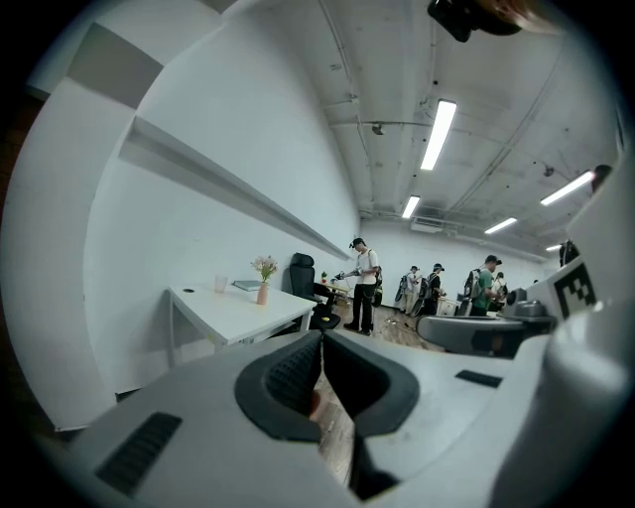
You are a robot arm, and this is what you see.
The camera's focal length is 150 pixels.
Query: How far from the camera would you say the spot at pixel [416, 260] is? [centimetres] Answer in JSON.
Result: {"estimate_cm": 462}
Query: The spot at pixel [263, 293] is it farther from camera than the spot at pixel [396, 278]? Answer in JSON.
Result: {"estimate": false}
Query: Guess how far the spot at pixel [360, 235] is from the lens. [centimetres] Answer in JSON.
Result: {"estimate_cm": 531}
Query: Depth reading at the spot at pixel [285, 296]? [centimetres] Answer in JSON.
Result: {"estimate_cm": 115}
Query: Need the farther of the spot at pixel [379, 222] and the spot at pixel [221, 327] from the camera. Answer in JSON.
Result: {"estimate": "spot at pixel [379, 222]"}
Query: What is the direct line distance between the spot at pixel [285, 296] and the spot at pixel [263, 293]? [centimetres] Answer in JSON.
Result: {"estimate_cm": 34}
